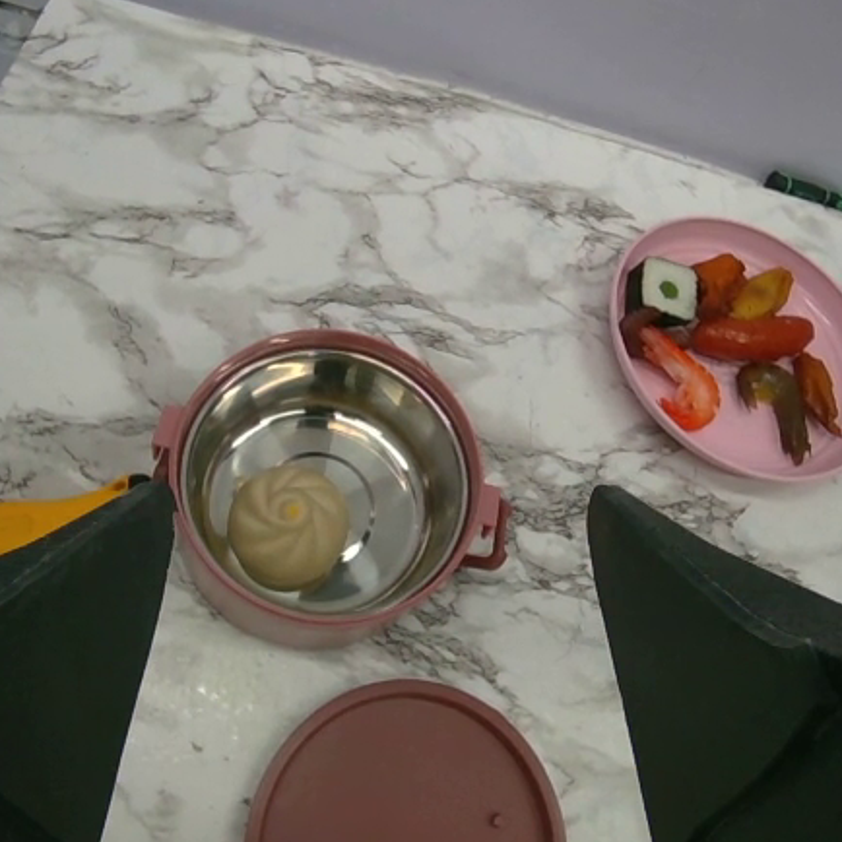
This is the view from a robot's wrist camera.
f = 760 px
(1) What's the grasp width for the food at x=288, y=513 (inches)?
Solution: Roughly 2.2 in.
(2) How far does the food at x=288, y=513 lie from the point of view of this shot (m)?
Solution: It's about 0.358 m away.
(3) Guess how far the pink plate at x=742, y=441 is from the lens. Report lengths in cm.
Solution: 48.7 cm, roughly.
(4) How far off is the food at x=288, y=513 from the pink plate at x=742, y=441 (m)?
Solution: Straight line: 0.301 m.
